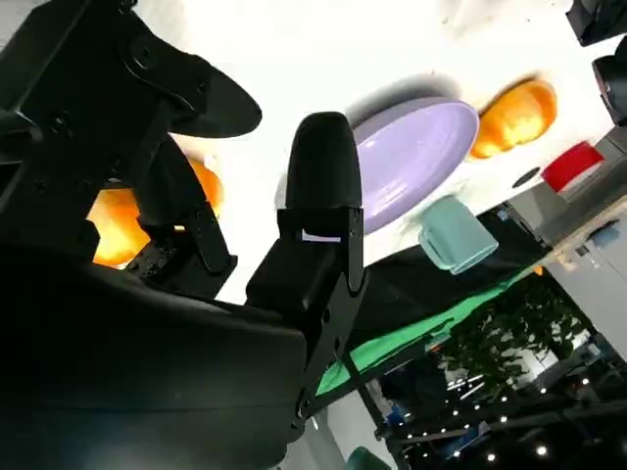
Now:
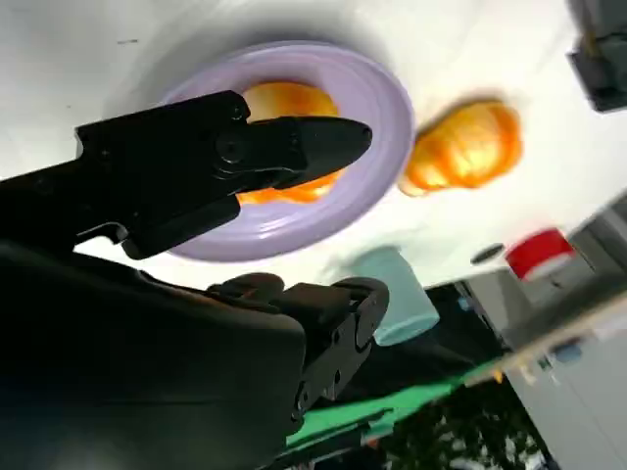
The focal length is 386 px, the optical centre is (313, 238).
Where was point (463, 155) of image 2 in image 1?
[513, 130]
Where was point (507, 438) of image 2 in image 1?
[553, 323]
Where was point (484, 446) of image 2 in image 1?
[531, 334]
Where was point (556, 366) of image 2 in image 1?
[594, 250]
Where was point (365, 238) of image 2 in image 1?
[431, 195]
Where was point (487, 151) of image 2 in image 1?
[531, 123]
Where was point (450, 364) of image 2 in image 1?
[498, 271]
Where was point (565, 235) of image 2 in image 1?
[594, 144]
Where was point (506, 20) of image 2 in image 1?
[539, 30]
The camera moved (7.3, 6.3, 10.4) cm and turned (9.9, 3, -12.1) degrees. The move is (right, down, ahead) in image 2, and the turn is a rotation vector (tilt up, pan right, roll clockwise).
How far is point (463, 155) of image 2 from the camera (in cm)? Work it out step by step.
Match in image 1: (513, 130)
Lens distortion: small
Corrected for the turn = (513, 130) rotated by (-9.9, -3, 12.1) degrees = (494, 240)
Disparity in y = 240 - 155 = 85 px
Pixels from centre = 240 - 238 = 2 px
Depth = (focal length × move down - pixels from centre × move ahead) / disparity = (386 × 6.3 - 2 × 10.4) / 85 = (2431.8 - 20.8) / 85 = 2411 / 85 = 28.4 cm
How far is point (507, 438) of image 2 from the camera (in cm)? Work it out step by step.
Match in image 1: (553, 323)
Lens distortion: small
Corrected for the turn = (553, 323) rotated by (-9.9, -3, 12.1) degrees = (510, 442)
Disparity in y = 442 - 438 = 4 px, too small to triangulate
Depth by eye ≈ 348.5 cm
